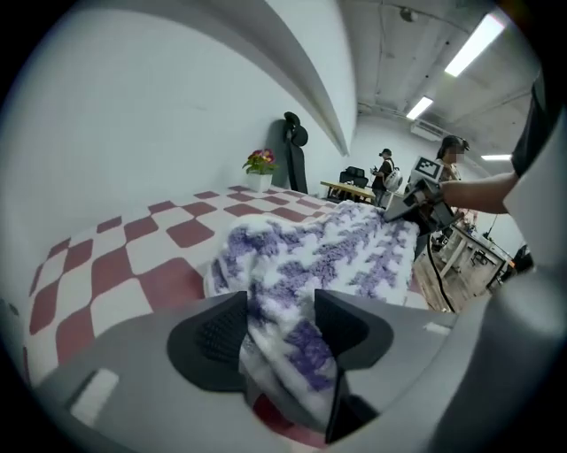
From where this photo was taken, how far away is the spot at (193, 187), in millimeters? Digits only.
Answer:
406
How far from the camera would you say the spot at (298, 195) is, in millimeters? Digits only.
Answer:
525
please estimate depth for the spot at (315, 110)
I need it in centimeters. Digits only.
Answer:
101.4
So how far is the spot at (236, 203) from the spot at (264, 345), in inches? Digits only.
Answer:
12.9
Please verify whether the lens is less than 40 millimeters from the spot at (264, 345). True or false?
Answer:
False.
